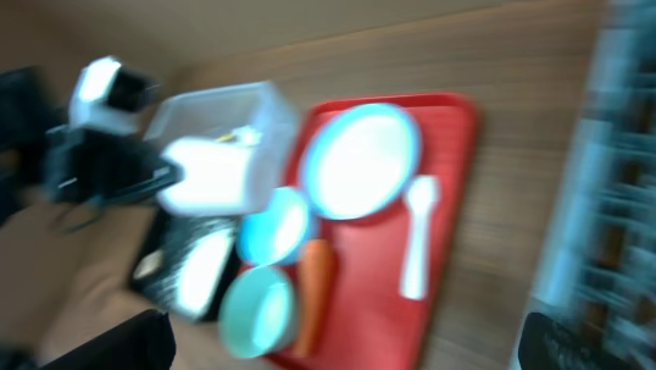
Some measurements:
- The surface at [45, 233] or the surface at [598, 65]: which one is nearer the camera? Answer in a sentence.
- Checking the surface at [45, 233] against the surface at [598, 65], the one with less depth is the surface at [598, 65].
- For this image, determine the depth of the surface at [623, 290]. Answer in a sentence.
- The estimated depth of the surface at [623, 290] from the camera is 33.4 centimetres.
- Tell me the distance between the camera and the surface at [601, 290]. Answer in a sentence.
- From the viewpoint of this photo, the surface at [601, 290] is 34.5 centimetres away.
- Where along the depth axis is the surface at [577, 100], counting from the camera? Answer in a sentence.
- In this image, the depth of the surface at [577, 100] is roughly 43.5 centimetres.
